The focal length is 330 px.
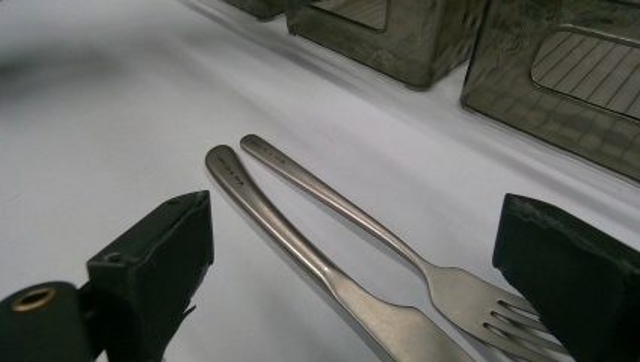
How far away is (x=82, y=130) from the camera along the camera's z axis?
224 mm

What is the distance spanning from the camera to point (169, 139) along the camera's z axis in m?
0.209

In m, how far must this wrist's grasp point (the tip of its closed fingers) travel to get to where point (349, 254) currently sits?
0.043

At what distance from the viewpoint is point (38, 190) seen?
0.189 metres

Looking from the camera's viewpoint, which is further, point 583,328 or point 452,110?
point 452,110

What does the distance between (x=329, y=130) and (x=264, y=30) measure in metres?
0.155

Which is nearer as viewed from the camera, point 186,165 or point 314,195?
point 314,195

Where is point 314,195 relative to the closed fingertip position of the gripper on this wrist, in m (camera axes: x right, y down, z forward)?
(-0.011, 0.001, 0.056)

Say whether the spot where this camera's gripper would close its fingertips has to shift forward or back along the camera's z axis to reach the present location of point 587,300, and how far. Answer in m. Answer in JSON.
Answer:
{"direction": "back", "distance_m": 0.050}

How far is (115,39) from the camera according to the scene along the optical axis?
31.4 centimetres

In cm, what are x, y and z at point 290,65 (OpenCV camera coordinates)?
(-2.2, -9.0, 25.5)

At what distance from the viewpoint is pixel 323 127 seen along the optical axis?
0.669ft

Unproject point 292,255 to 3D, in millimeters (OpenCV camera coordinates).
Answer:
(-12, 33, 147)

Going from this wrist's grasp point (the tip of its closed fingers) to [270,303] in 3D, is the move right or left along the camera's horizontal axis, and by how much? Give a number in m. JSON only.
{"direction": "left", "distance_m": 0.029}

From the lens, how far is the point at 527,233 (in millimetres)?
76

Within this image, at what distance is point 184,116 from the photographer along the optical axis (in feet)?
0.731

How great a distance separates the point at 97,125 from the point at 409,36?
0.714 feet

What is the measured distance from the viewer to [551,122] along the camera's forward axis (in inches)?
6.89

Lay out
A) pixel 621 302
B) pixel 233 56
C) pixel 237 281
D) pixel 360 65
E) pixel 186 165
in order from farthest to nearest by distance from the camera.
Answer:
pixel 233 56, pixel 360 65, pixel 186 165, pixel 237 281, pixel 621 302

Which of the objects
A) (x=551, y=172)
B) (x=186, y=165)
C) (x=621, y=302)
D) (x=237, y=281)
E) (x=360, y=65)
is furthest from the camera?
(x=360, y=65)

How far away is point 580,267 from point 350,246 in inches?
3.70

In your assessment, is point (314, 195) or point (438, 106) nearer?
point (314, 195)

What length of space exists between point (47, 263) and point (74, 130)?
0.353 feet

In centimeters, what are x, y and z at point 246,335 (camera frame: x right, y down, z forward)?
(-2.8, 6.0, 12.7)

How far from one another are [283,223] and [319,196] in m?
0.023

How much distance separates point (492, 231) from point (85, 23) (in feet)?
1.412

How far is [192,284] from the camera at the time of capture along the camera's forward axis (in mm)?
76
